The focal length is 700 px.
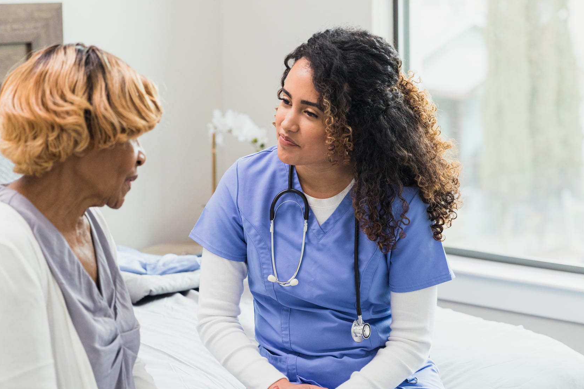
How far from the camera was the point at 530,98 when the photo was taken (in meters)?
2.61

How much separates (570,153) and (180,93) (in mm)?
1605

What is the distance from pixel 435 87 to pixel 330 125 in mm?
1678

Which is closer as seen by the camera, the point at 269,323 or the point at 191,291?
the point at 269,323

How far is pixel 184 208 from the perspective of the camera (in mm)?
3140

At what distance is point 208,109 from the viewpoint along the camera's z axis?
125 inches

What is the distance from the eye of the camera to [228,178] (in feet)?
4.80

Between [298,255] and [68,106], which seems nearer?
[68,106]

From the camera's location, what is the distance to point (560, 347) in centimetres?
169

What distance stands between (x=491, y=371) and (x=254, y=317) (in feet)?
1.97

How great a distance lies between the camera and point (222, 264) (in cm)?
141

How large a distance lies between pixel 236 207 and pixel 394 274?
1.13 ft

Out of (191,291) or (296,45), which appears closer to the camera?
(191,291)

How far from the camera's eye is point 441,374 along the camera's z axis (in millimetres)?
1591

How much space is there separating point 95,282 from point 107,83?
0.86 ft

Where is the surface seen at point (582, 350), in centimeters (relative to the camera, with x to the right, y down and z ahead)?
(99, 53, 236)

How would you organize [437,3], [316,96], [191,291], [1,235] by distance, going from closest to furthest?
[1,235], [316,96], [191,291], [437,3]

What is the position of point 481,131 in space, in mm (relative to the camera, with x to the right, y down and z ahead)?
(745, -250, 2751)

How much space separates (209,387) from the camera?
1.53 m

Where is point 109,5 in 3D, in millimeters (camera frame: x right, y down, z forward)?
(-697, -723, 2723)

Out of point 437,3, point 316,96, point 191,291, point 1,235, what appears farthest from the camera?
point 437,3

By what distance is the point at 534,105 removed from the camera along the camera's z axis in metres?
2.60

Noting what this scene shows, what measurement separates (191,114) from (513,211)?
1421 millimetres
